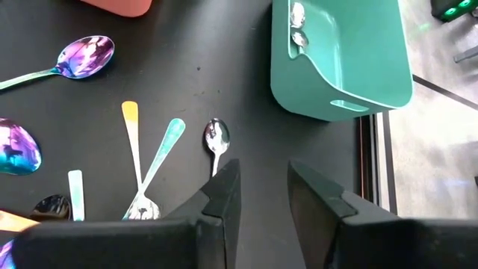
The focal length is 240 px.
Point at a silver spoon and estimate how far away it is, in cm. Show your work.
Position in the image: (215, 138)
Edges: (207, 148), (229, 143)
Apparent size = √((229 - 207)² + (148 - 143)²) = 23 px
Actual size ≈ 3.2 cm
Depth = focal length · actual size / apparent size = 240 · 3.2 / 23 = 33.4 cm
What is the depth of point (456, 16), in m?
2.570
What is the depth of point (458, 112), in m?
2.332
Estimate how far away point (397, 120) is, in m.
1.905
